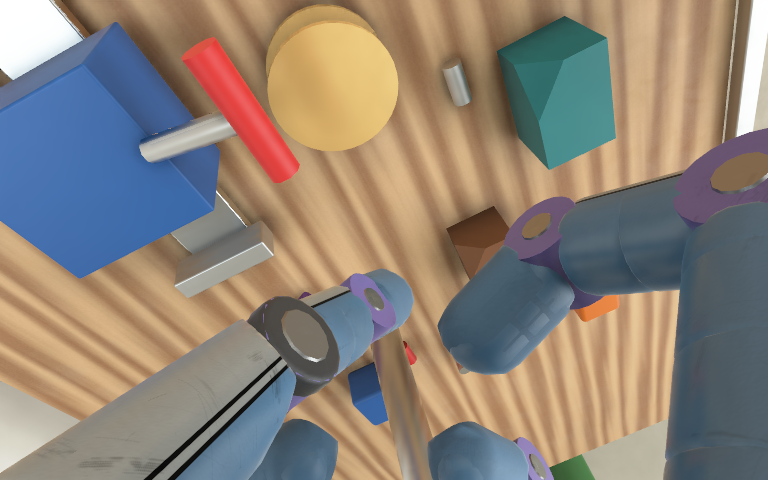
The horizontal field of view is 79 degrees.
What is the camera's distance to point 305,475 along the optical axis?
12.8 cm

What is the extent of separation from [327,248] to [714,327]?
42.9 cm

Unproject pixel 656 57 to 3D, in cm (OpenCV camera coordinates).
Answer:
(24.5, -16.4, 42.2)

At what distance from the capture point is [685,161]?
510mm

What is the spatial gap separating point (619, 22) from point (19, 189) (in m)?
0.455

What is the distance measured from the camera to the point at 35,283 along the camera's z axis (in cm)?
43.0

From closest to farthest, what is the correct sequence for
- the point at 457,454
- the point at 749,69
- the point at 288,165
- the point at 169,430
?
the point at 169,430
the point at 457,454
the point at 288,165
the point at 749,69

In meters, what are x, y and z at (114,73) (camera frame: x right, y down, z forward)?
(-0.154, -0.095, 0.268)

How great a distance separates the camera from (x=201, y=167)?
32.4 centimetres

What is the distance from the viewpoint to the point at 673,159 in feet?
1.655

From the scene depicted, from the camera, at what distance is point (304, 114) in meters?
0.321

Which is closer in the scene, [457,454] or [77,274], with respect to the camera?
[457,454]

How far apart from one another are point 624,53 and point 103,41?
15.86 inches

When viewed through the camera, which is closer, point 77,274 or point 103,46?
point 103,46

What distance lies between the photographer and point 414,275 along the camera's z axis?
531 millimetres

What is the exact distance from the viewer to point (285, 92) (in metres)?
0.310

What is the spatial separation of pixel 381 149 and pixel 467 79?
3.70 inches

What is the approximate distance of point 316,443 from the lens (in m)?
0.133

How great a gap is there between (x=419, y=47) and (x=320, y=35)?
0.104 meters

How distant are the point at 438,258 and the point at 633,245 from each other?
435 millimetres

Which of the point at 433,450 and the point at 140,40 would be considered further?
the point at 140,40

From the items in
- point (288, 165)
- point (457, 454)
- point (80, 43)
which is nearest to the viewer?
point (457, 454)

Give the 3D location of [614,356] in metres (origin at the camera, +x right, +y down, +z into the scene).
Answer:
(0.366, 0.185, 0.745)
